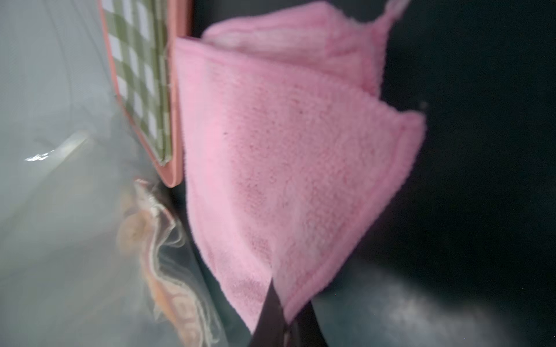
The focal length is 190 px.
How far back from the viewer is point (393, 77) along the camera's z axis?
0.06 metres

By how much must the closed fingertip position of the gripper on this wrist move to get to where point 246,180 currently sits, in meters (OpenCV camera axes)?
(-0.018, -0.046, 0.009)

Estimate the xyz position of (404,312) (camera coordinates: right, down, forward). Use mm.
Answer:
(52, 55, 81)

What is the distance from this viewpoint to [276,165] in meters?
0.09

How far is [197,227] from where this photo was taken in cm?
16.0

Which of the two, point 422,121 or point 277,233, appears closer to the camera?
point 422,121

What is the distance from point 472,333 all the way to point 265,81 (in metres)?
0.11

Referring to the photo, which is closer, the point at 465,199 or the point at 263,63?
the point at 465,199

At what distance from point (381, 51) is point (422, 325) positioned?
0.319 ft

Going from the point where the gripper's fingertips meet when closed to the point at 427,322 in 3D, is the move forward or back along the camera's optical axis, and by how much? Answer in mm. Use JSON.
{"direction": "back", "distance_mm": 20}

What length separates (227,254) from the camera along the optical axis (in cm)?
13.4

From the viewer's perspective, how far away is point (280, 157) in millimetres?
90

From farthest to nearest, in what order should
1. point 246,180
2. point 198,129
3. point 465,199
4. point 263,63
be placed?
1. point 198,129
2. point 246,180
3. point 263,63
4. point 465,199

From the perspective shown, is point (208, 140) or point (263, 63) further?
point (208, 140)

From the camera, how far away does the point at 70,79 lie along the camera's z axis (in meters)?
0.36

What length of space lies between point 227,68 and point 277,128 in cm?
4.0

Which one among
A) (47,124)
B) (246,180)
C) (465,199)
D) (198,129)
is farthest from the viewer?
(47,124)

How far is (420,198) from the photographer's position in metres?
0.07

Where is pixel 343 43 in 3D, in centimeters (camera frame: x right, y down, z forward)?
(2.2, -4.1, 6.7)

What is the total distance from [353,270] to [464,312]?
0.04m

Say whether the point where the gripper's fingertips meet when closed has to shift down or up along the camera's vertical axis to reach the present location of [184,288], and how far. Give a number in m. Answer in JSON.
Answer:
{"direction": "down", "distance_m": 0.087}

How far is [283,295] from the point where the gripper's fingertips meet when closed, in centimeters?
2.4

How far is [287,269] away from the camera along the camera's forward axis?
79mm

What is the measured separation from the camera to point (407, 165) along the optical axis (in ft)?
0.22

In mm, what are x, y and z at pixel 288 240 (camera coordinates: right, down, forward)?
(5, 28, 87)
